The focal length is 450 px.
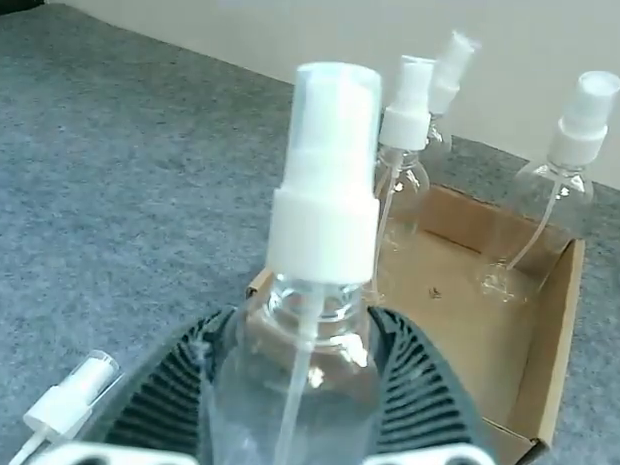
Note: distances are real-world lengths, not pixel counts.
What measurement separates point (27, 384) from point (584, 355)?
1.011 feet

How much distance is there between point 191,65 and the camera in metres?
0.524

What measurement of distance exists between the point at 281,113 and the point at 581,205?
11.73 inches

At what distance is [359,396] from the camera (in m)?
0.099

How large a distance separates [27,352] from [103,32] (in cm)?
47.3

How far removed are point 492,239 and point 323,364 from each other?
24.9 cm

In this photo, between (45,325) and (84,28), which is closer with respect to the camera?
(45,325)

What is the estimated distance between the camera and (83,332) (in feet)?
0.834

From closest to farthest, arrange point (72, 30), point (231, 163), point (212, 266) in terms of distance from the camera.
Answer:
point (212, 266) < point (231, 163) < point (72, 30)

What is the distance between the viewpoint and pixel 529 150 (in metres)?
0.426

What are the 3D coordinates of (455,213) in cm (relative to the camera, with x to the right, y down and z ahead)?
(10.2, -1.3, 31.6)

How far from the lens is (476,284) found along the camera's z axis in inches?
11.86

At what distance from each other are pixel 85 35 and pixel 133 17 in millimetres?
63

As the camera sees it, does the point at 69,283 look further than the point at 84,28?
No

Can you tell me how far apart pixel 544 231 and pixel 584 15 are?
0.658 feet

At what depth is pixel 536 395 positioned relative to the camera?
8.43 inches

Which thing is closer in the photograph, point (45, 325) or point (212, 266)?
point (45, 325)

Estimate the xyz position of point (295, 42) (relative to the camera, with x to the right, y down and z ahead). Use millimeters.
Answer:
(-16, -204, 485)

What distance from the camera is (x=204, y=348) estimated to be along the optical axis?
0.335 ft

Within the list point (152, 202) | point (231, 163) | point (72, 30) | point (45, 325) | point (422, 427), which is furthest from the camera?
point (72, 30)

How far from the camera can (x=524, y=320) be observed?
282 mm

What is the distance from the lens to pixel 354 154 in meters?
0.083

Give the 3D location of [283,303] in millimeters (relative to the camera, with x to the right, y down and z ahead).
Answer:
(-5, 15, 94)
